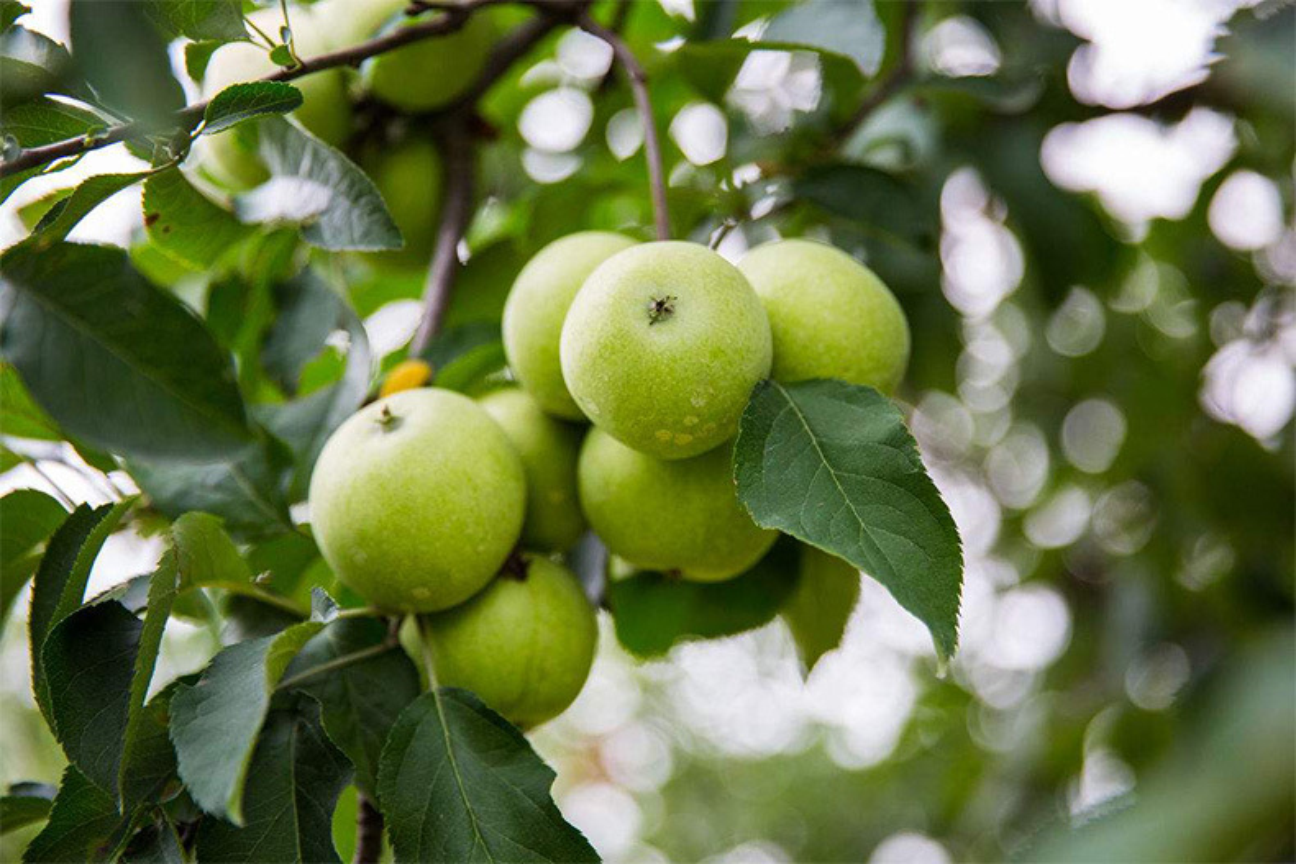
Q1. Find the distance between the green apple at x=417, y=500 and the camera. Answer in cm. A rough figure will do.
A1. 50 centimetres.

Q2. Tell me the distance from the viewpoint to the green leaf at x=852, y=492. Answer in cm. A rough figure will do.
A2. 46 centimetres.

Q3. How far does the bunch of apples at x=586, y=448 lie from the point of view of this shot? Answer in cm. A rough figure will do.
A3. 53 centimetres.

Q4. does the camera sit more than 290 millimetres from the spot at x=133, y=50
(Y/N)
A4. Y.

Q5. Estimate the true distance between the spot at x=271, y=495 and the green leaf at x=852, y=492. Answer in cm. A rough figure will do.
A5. 21 centimetres.

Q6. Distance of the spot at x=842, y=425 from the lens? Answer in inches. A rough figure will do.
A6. 19 inches.

